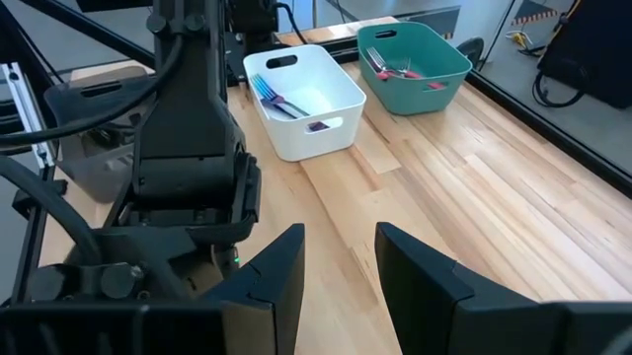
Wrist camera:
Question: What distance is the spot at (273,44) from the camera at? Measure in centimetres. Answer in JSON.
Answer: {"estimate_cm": 60}

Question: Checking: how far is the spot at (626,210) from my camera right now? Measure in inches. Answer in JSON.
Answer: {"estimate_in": 16}

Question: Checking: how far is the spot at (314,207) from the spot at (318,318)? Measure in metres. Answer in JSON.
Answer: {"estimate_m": 0.14}

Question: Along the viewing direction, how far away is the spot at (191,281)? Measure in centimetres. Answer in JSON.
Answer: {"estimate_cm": 15}

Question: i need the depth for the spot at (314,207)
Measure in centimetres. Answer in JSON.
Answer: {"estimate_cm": 42}

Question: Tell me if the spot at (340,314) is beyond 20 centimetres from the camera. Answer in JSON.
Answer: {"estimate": true}

